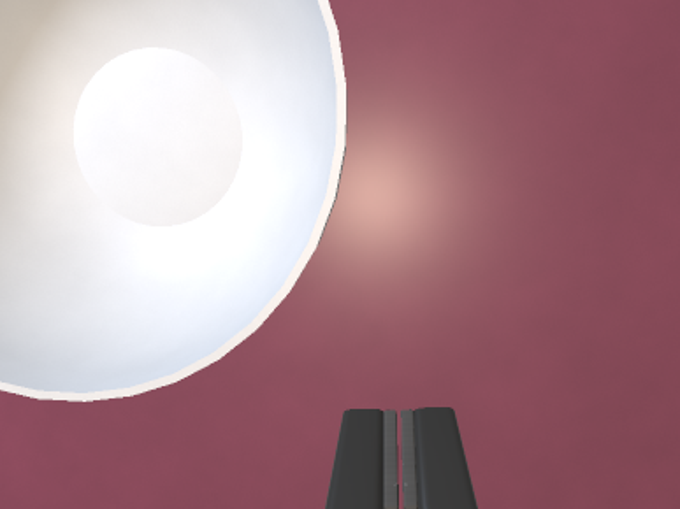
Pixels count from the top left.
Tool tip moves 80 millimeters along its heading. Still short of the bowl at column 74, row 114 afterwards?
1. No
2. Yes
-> 2
